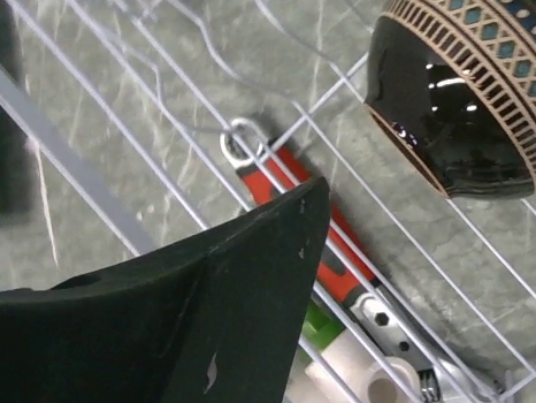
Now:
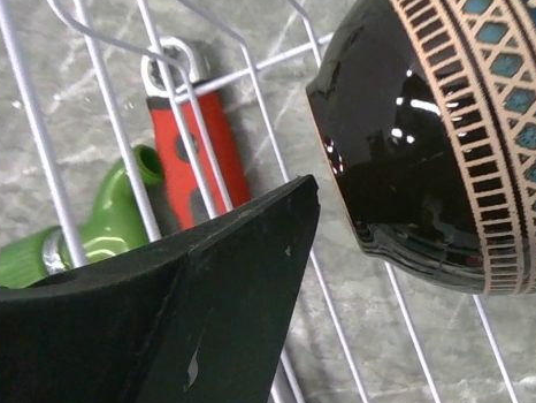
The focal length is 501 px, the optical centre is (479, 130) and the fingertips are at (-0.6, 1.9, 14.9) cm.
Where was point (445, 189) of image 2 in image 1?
[483, 127]
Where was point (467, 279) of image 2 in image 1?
[522, 185]
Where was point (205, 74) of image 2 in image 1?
[269, 135]
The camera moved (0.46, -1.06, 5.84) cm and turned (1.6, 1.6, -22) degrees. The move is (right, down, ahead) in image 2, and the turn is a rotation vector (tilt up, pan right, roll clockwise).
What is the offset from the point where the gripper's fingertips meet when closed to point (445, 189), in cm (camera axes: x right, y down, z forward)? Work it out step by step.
In image 1: (483, 127)
Lens distortion: small
Without the rotation = (483, 127) rotated by (-1.6, -1.6, 22) degrees = (468, 140)
Parallax in y = 140 − 189 = -49 px
Pixels from centre = 140 − 130 = 10 px
Depth = (focal length × move down − pixels from centre × move ahead) ÷ parallax = (501 × (-1.06) − 10 × 5.84) ÷ (-49) = (-531.06 − 58.4) ÷ (-49) = -589.46 ÷ (-49) = 12.0 cm
Right of the camera = (x − centre x) × depth ÷ focal length = (445 − 479) × 12.0 ÷ 501 = -0.8 cm
Down from the camera = (y − centre y) × depth ÷ focal length = (189 − 130) × 12.0 ÷ 501 = 1.4 cm
From the fingertips = (right, down, depth) − fingertips = (-0.8, 1.4, 12.0) − (-0.6, 1.9, 14.9) = (-0.2, -0.5, -2.9) cm
Between the fingers? no
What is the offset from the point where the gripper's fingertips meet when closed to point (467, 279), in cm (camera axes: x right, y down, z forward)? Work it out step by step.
In image 1: (522, 185)
Lens distortion: small
Without the rotation = (522, 185) rotated by (-1.6, -1.6, 22) degrees = (482, 208)
Parallax in y = 208 − 279 = -71 px
Pixels from centre = 208 − 130 = 78 px
Depth = (focal length × move down − pixels from centre × move ahead) ÷ parallax = (501 × (-1.06) − 78 × 5.84) ÷ (-71) = (-531.06 − 455.52) ÷ (-71) = -986.58 ÷ (-71) = 13.9 cm
Right of the camera = (x − centre x) × depth ÷ focal length = (467 − 479) × 13.9 ÷ 501 = -0.3 cm
Down from the camera = (y − centre y) × depth ÷ focal length = (279 − 130) × 13.9 ÷ 501 = 4.1 cm
From the fingertips = (right, down, depth) − fingertips = (-0.3, 4.1, 13.9) − (-0.6, 1.9, 14.9) = (0.3, 2.2, -1.0) cm
Between the fingers? yes
